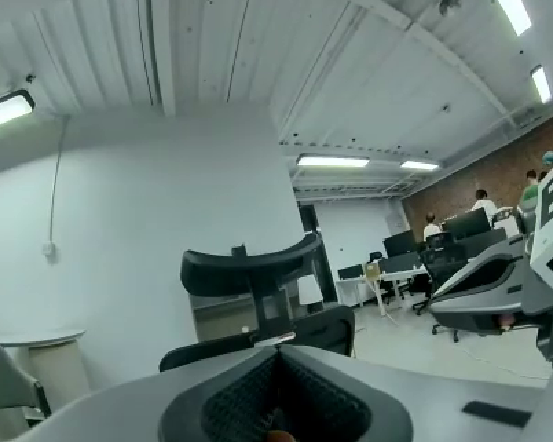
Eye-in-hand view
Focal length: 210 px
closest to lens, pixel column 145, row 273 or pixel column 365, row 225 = Pixel column 145, row 273.
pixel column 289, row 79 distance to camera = 1.90 metres.
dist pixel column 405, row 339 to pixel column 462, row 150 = 4.61 metres.
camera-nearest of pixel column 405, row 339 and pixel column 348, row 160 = Pixel column 405, row 339.
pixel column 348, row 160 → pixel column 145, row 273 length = 2.67 metres.
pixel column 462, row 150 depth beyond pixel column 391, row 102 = 1.45 metres.
